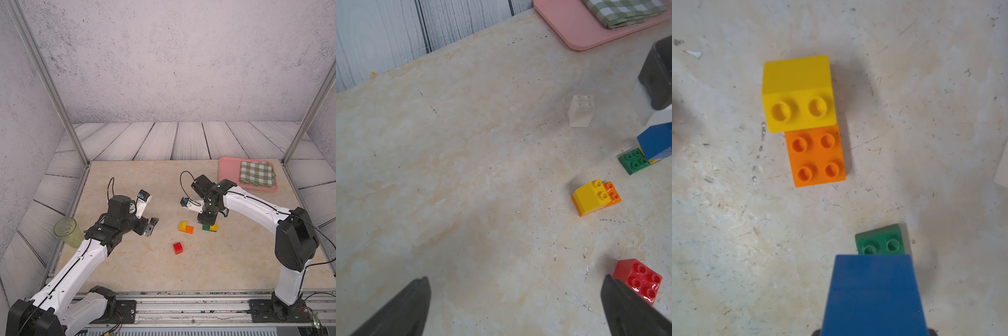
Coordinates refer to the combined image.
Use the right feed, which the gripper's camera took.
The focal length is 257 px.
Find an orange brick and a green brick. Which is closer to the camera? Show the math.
Orange brick: pixel (818, 160), depth: about 15.1 cm
Green brick: pixel (882, 241), depth: about 17.3 cm
Depths: 15.1 < 17.3
Closer to the camera: orange brick
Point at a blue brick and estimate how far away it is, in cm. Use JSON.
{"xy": [873, 302], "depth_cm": 8.5}
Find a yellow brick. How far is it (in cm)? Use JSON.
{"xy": [796, 93], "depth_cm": 11.4}
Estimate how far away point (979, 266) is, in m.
0.201
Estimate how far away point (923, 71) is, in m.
0.156
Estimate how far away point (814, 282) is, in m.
0.187
